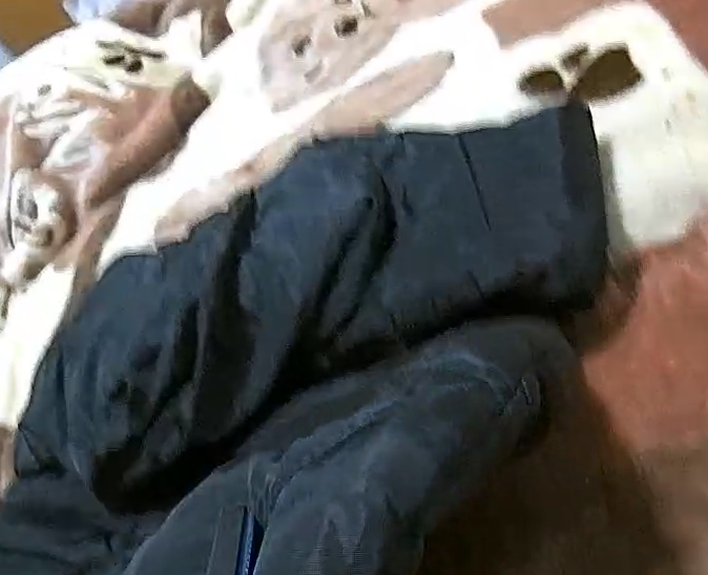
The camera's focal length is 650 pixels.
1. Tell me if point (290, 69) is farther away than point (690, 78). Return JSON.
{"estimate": true}
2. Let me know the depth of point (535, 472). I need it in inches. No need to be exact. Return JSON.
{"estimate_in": 11}
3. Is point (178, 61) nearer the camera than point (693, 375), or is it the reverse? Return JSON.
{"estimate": "point (693, 375)"}
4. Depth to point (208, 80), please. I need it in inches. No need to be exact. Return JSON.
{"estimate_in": 35}
